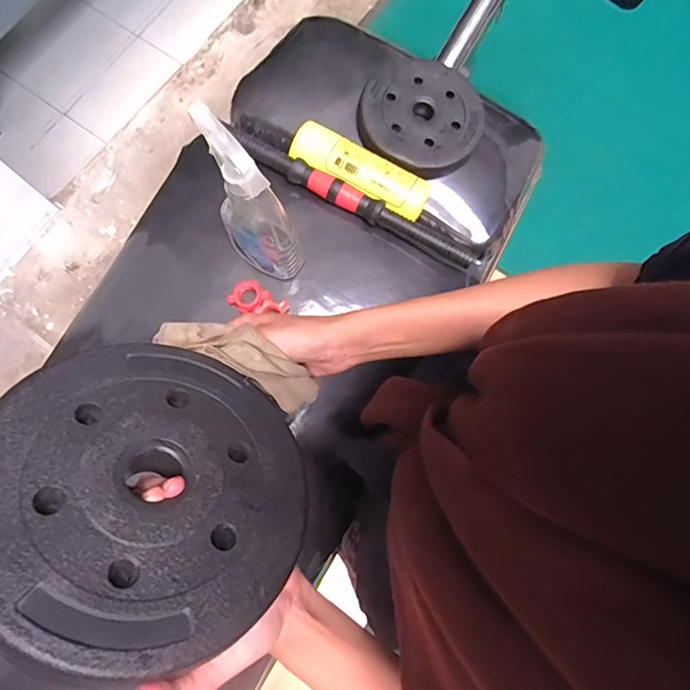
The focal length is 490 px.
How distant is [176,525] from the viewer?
243 millimetres

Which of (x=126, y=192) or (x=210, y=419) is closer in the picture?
(x=210, y=419)

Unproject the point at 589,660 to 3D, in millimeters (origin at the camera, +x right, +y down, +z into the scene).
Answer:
(74, 95, 155)

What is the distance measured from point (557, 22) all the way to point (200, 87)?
930 millimetres

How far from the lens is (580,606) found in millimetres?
167

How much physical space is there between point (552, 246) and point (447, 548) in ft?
5.53

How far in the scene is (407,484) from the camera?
0.925 ft

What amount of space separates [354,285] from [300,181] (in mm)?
156

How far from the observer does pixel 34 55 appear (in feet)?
5.31

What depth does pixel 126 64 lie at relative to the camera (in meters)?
1.67

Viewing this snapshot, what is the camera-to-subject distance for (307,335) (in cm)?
34.2

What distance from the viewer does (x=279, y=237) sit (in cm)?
57.1

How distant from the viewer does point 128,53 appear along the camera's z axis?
1.65 meters

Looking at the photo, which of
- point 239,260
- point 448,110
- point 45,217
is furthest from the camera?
point 45,217

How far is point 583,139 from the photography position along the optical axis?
151.2 cm

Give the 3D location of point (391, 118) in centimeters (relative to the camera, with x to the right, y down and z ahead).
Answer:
(6.4, -31.3, 66.1)

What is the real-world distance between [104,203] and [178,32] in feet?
2.62

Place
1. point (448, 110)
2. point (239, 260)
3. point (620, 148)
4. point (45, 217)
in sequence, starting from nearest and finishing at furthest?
point (239, 260), point (448, 110), point (45, 217), point (620, 148)

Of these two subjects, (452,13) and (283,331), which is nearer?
(283,331)

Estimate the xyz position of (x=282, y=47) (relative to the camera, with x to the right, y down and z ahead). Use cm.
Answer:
(-9.9, -46.6, 73.6)

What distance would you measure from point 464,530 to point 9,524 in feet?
0.66

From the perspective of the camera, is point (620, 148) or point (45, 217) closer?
point (45, 217)

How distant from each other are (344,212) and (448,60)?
49.8cm
